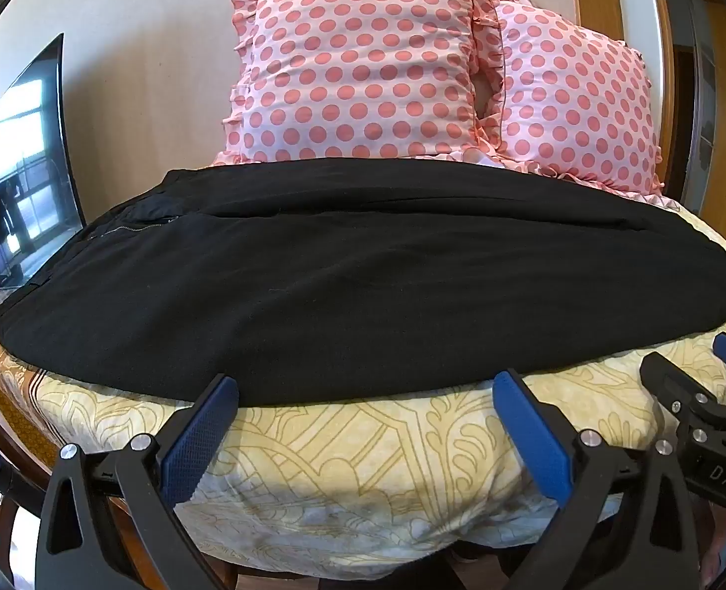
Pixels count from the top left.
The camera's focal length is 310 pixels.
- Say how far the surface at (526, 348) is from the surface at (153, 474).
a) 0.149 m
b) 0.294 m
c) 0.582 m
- a) 0.149 m
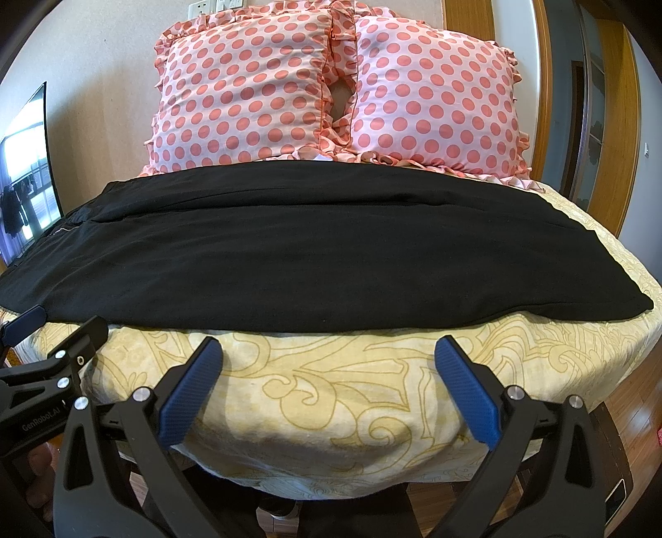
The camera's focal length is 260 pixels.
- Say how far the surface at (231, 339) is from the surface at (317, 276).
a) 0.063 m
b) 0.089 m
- a) 0.063 m
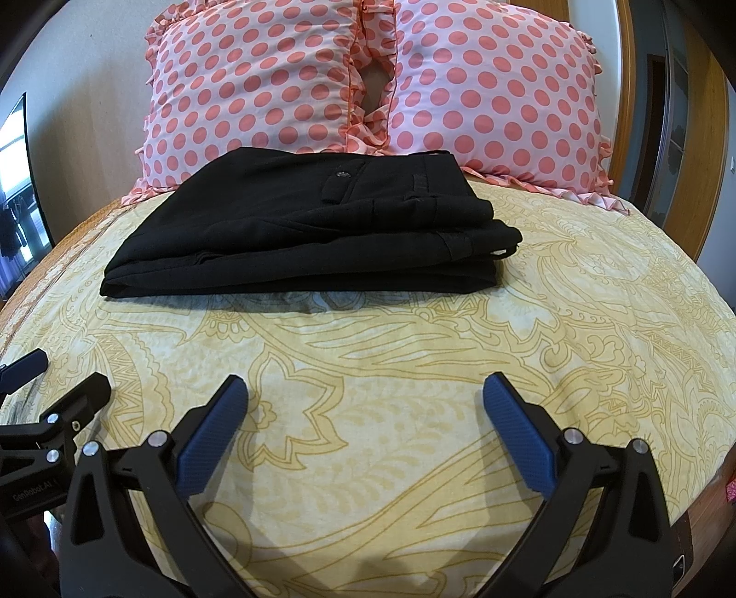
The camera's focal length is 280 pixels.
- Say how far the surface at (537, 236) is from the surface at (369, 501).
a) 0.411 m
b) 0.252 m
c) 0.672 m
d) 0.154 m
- b) 0.252 m
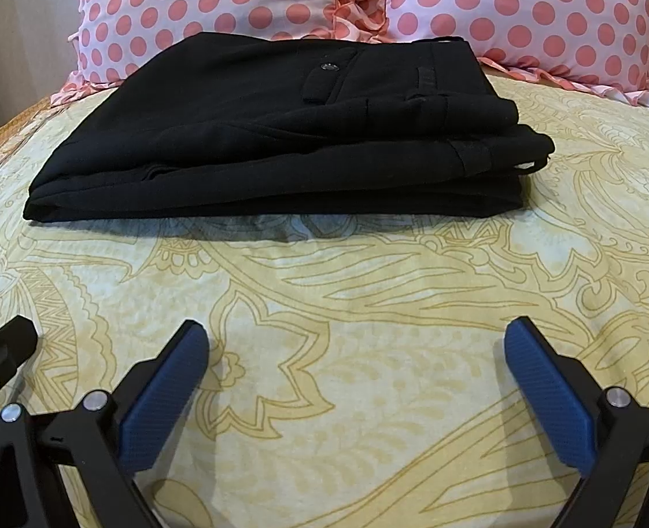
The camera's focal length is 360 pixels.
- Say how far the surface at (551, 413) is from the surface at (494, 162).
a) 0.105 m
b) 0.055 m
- a) 0.105 m
